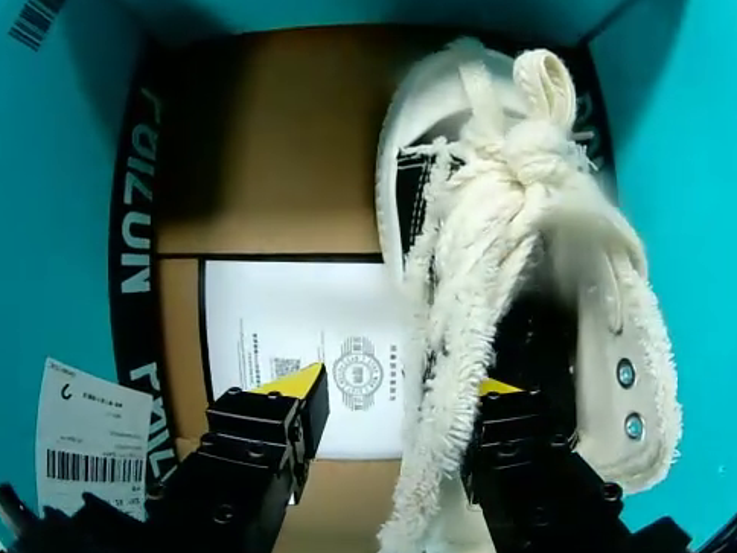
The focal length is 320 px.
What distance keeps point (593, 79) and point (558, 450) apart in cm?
18.9

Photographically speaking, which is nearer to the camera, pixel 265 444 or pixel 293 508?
pixel 265 444

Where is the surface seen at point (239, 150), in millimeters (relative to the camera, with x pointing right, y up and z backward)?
(-72, 68, -156)

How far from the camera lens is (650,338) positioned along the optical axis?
62 millimetres

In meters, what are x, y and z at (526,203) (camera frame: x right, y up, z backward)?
(0.040, 0.018, -0.073)

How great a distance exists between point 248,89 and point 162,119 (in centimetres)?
5.8

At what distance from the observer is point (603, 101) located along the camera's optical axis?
0.12 m

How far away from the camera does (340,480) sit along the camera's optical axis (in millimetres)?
162

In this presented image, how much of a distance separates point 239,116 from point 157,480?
220 millimetres

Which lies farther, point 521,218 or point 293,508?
point 293,508

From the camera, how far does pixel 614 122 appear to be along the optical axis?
117 millimetres

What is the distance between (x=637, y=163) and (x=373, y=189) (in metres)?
0.14

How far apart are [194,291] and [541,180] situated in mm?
171

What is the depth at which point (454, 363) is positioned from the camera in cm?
6.7

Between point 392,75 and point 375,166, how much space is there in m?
0.06

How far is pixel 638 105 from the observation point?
0.319 feet

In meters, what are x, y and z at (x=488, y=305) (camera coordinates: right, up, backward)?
(0.027, -0.007, -0.069)

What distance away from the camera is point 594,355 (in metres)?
0.09

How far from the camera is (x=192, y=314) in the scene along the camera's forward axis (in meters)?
0.16

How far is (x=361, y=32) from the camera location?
150 mm
